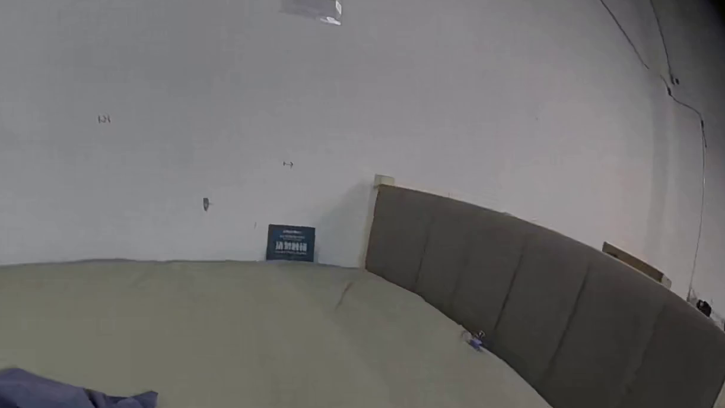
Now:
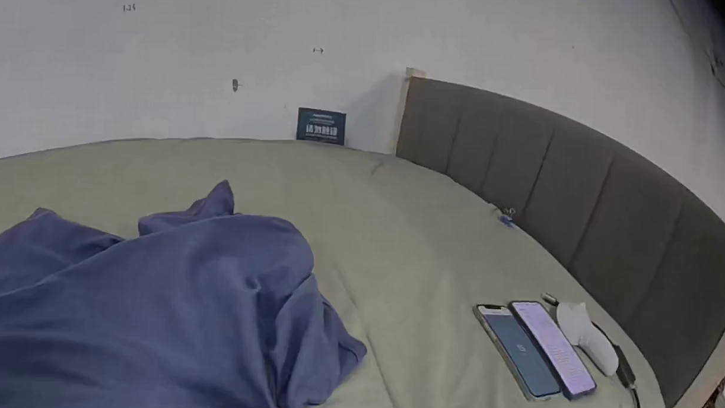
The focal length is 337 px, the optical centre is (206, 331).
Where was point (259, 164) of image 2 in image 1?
[227, 301]
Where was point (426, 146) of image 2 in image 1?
[394, 261]
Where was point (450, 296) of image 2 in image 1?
out of view
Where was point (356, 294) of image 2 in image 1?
out of view
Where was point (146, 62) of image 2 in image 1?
[120, 178]
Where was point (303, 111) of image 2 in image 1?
[273, 228]
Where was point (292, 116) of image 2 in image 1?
[262, 234]
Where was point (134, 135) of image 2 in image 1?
[107, 253]
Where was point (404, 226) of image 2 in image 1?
[370, 377]
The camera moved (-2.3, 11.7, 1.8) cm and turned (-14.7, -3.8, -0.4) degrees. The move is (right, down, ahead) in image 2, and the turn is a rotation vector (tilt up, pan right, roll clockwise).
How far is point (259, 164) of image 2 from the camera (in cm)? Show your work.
Match in image 1: (227, 301)
Lens distortion: too large to triangulate
Depth by eye ≈ 69.5 cm
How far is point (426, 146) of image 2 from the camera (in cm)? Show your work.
Match in image 1: (394, 261)
Lens distortion: too large to triangulate
Depth by eye ≈ 77.2 cm
